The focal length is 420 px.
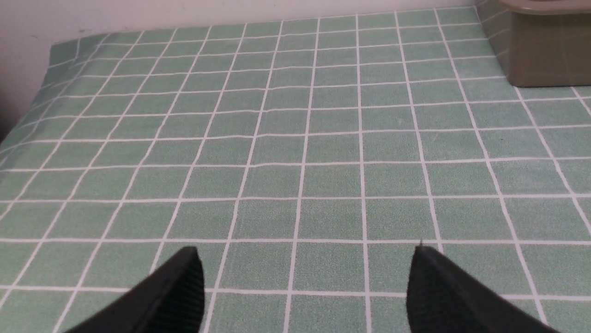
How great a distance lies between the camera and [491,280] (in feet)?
0.83

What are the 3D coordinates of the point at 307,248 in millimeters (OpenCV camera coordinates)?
(7, 53, 286)

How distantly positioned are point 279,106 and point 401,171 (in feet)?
0.48

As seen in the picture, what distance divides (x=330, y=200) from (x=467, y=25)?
317 mm

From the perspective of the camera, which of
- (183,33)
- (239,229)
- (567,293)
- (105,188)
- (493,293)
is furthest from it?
(183,33)

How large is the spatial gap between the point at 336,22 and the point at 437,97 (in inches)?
7.94

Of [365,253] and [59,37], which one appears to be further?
[59,37]

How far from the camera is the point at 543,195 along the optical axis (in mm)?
297

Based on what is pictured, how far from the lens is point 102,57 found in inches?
20.83

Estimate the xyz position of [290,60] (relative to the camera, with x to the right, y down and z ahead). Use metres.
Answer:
(-0.008, -0.127, 0.476)

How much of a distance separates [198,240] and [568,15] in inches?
13.14

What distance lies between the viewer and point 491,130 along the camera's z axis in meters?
0.35

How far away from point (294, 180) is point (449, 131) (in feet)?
0.46

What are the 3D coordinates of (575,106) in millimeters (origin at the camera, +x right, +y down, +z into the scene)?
(243, -57, 365)

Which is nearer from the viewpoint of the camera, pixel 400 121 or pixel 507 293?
pixel 507 293

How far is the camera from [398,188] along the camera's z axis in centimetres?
31.7

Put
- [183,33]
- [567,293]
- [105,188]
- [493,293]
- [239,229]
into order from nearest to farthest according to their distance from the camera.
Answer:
[493,293]
[567,293]
[239,229]
[105,188]
[183,33]

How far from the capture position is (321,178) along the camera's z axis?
33.4 centimetres

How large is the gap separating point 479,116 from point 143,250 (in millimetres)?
298

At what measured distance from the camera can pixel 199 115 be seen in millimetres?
415

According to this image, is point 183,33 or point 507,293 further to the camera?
point 183,33

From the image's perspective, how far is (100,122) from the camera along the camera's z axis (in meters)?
0.42

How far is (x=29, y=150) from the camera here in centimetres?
40.2
